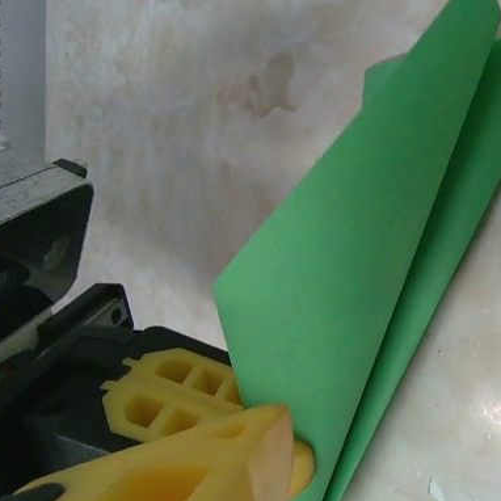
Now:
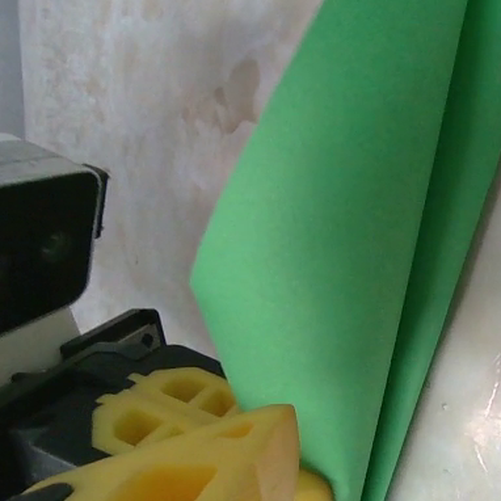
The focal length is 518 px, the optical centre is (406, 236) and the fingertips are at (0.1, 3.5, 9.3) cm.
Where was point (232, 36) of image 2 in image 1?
[270, 31]
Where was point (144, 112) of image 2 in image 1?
[177, 93]
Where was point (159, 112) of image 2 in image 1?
[192, 93]
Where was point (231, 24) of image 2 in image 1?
[269, 21]
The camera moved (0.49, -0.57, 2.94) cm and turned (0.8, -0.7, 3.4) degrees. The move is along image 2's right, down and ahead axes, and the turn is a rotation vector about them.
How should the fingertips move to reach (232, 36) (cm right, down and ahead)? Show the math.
Same point in image 1: (270, 31)
Lens distortion: small
Corrected for the turn = (270, 31) rotated by (-0.8, 0.7, -3.4) degrees = (266, 48)
Disparity in x = 266 − 232 = 34 px
Pixels from centre = 266 − 406 = -140 px
Depth = (focal length × move right − pixels from centre × move ahead) ÷ disparity = (518 × 0.49 − (-140) × 2.94) ÷ 34 = (253.82 − (-411.6)) ÷ 34 = 665.42 ÷ 34 = 19.6 cm
Right of the camera = (x − centre x) × depth ÷ focal length = (232 − 406) × 19.6 ÷ 518 = -6.6 cm
Down from the camera = (y − centre y) × depth ÷ focal length = (36 − 236) × 19.6 ÷ 518 = -7.6 cm
Offset = (right, down, depth) − fingertips = (-6.6, -7.6, 19.6) − (0.1, 3.5, 9.3) = (-6.7, -11.1, 10.3) cm
Would the fingertips close on that exact spot? no
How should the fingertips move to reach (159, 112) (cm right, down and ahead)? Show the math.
Same point in image 1: (192, 93)
Lens distortion: small
Corrected for the turn = (192, 93) rotated by (-0.8, 0.7, -3.4) degrees = (192, 114)
Disparity in x = 192 − 159 = 33 px
Pixels from centre = 192 − 406 = -214 px
Depth = (focal length × move right − pixels from centre × move ahead) ÷ disparity = (518 × 0.49 − (-214) × 2.94) ÷ 33 = (253.82 − (-629.16)) ÷ 33 = 882.98 ÷ 33 = 26.8 cm
Right of the camera = (x − centre x) × depth ÷ focal length = (159 − 406) × 26.8 ÷ 518 = -12.8 cm
Down from the camera = (y − centre y) × depth ÷ focal length = (112 − 236) × 26.8 ÷ 518 = -6.4 cm
Offset = (right, down, depth) − fingertips = (-12.8, -6.4, 26.8) − (0.1, 3.5, 9.3) = (-12.9, -9.9, 17.5) cm
Would the fingertips close on that exact spot? no
